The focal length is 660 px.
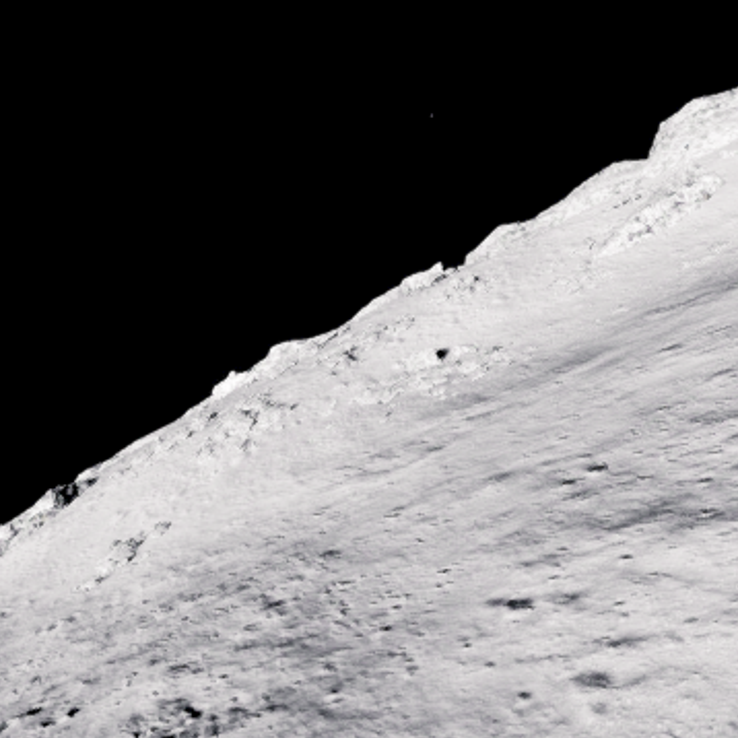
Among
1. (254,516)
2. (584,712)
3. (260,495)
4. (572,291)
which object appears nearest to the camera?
(584,712)

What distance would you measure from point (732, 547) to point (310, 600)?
12.5 meters

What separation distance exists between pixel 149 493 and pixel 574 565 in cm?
3817

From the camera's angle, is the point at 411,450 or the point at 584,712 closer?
the point at 584,712

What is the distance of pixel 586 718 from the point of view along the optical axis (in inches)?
444

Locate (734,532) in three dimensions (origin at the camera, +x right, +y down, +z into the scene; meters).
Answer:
(7.82, 3.46, 13.71)

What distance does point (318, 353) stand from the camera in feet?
194

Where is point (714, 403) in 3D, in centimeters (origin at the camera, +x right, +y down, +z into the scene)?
(1079, 105, 1974)

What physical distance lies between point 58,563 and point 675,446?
39565 mm

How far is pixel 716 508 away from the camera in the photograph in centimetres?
1487

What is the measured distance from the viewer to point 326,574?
22517 mm

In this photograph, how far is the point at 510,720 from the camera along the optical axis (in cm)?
1211

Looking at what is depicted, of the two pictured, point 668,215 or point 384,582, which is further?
point 668,215

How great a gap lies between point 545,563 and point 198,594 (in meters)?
16.5

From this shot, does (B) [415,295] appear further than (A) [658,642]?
Yes

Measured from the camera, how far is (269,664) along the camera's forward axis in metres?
18.3

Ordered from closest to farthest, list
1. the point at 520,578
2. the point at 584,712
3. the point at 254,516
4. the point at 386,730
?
the point at 584,712
the point at 386,730
the point at 520,578
the point at 254,516

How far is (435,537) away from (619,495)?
19.5 ft

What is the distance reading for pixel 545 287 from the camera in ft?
165

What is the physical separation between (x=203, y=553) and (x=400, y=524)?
49.3 feet

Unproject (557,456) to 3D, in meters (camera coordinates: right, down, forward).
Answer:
(6.46, 2.91, 22.18)

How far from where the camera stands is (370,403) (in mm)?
43502

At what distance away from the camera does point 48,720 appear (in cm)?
2253
